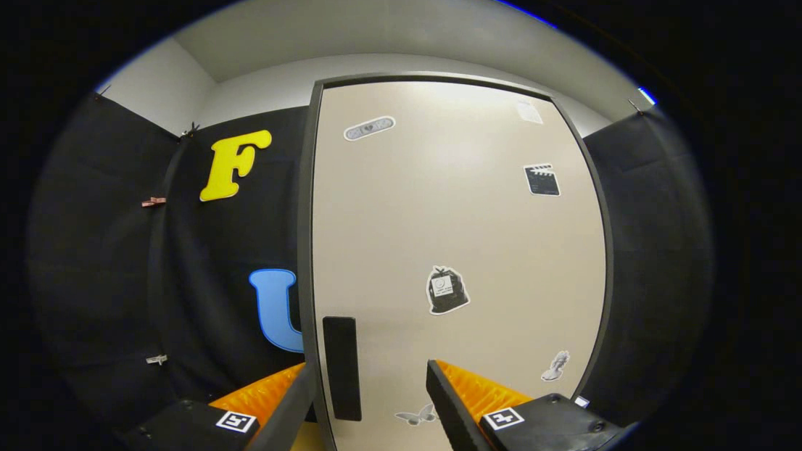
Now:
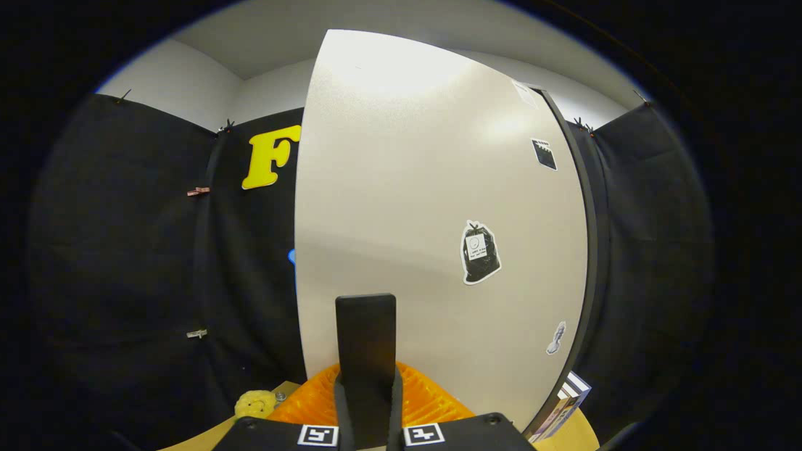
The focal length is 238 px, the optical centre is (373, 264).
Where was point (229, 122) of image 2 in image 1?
[194, 126]
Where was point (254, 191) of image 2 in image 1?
[212, 203]
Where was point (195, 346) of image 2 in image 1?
[156, 373]
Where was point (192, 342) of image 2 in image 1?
[153, 369]
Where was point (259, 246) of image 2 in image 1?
[217, 265]
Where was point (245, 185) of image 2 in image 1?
[203, 196]
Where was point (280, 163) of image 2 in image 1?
[242, 172]
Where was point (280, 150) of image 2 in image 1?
[244, 158]
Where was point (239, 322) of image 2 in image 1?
[199, 348]
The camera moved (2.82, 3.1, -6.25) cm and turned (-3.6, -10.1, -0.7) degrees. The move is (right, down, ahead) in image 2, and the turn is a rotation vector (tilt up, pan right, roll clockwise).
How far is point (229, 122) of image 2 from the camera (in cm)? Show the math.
In image 1: (194, 126)
Lens distortion: too large to triangulate
Depth ≈ 83.4 cm
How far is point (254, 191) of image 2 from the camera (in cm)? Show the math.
In image 1: (212, 203)
Lens distortion: too large to triangulate
Depth ≈ 80.4 cm
